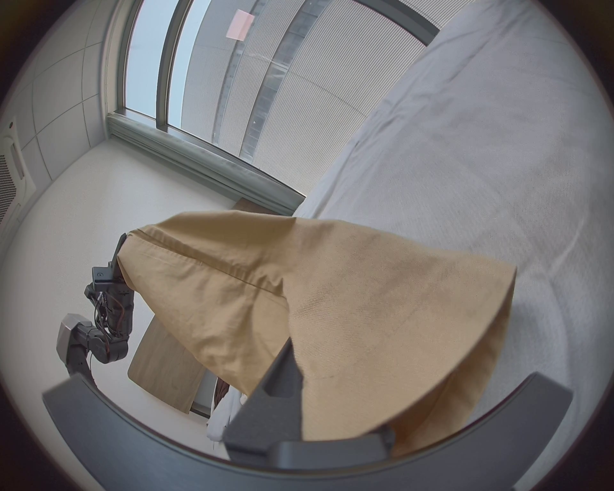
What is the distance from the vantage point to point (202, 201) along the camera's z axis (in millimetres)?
1247

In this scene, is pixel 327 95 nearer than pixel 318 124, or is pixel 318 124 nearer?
pixel 327 95

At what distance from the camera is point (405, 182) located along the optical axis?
0.177m

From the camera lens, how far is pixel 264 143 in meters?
1.124

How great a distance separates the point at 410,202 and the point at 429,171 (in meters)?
0.042

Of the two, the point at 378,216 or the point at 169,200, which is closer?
the point at 378,216

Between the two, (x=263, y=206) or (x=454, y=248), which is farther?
(x=263, y=206)

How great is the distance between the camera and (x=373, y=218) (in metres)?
0.211

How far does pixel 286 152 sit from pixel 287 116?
10.53 inches

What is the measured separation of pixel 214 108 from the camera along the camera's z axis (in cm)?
95.4

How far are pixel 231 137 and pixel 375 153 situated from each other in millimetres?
1303

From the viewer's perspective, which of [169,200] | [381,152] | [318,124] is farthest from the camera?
[169,200]

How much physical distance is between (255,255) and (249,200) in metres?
1.253

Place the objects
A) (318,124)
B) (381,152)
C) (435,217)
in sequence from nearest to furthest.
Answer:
(435,217) → (381,152) → (318,124)

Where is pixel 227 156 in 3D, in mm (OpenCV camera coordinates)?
(-669, -749, 1214)

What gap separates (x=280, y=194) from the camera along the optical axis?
1.253 m

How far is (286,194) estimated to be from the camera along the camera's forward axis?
1.260 m

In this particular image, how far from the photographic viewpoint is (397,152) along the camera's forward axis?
8.97 inches

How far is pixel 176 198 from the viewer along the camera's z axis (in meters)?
1.134

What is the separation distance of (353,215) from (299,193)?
1.177 meters

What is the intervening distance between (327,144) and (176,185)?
1324 millimetres

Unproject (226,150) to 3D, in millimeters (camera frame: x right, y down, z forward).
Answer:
(-695, -823, 1220)

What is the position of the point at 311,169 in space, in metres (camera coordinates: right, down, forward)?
(0.035, -0.578, 1.188)
